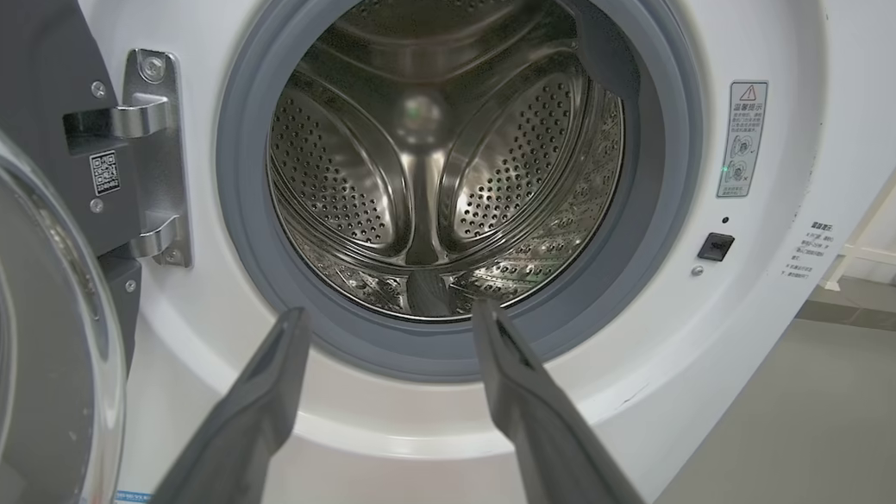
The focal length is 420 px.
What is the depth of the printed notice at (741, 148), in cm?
28.0
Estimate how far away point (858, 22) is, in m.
0.225
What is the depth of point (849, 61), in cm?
23.5
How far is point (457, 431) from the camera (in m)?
0.385
